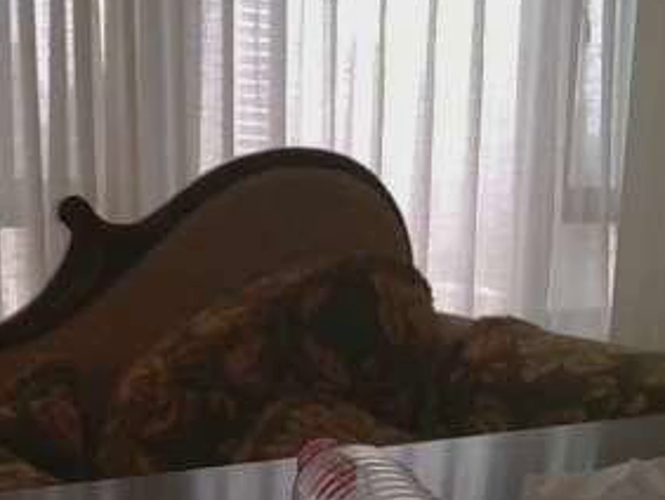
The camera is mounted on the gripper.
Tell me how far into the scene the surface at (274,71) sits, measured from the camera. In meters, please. 2.671 meters.
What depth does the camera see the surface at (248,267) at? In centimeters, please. 189.2 centimeters.
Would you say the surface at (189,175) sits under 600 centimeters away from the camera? Yes.
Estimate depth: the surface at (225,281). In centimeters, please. 186.5 centimeters.
